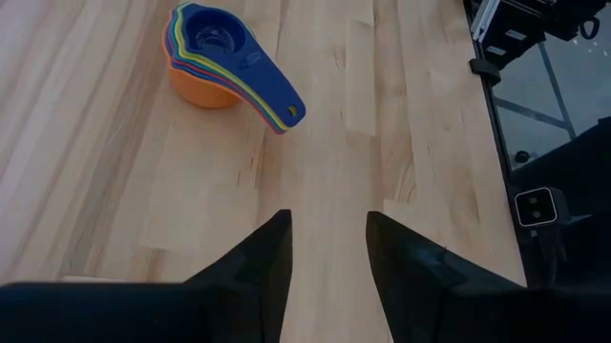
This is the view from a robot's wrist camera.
camera proximity the measuring cups at (215, 57) vs the spot at pixel (265, 326):
spot at pixel (265, 326)
more distant: the spot at pixel (380, 122) or the spot at pixel (51, 40):
spot at pixel (380, 122)
range to the spot at pixel (174, 178) (inches):
10.9
direct distance the spot at pixel (380, 122)–the measuring cups at (215, 57) (inches):
8.5
